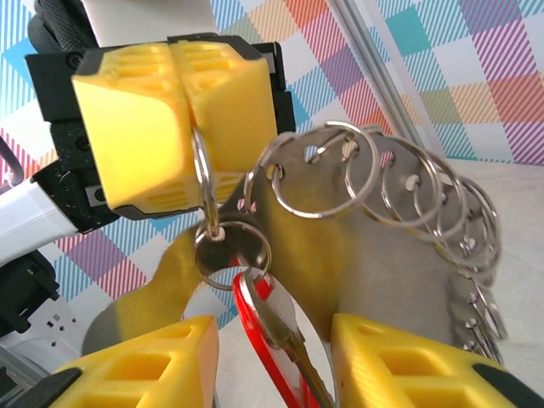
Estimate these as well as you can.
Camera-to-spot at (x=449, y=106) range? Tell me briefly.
Looks like 711 millimeters.
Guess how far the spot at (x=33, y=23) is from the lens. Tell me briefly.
194 millimeters or so.
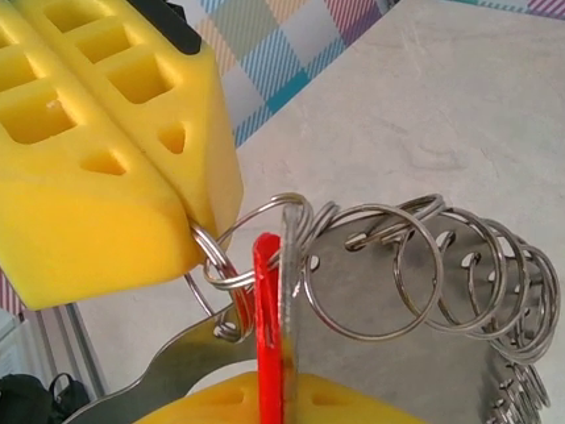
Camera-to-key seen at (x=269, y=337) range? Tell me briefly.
Looks like 68 millimeters.
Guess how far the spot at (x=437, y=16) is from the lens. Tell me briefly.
757 millimeters or so.
